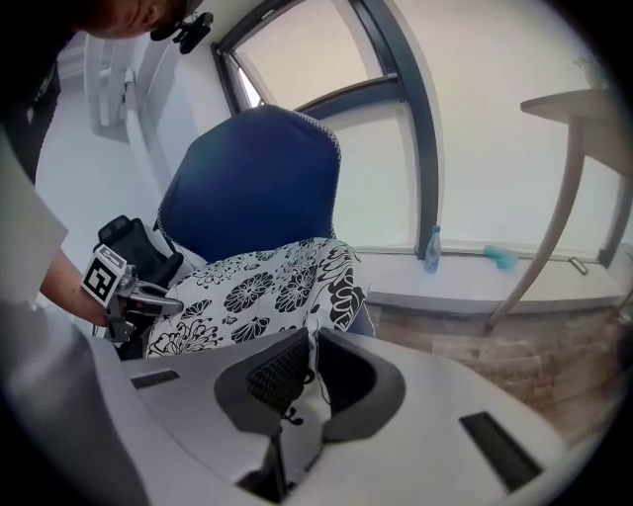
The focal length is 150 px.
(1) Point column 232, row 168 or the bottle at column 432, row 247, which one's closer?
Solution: Point column 232, row 168
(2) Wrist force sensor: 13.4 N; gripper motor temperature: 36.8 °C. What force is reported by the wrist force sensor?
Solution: The wrist force sensor reports 13.4 N.
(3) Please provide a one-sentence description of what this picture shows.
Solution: A wide-angle view from a gripper shows a blue chair holding a white fabric item with a black floral pattern, while a person on the left holds another gripper bearing a black-and-white marker near it, with a window and part of a round table behind.
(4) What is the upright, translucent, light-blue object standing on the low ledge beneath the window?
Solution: It is a plastic bottle.
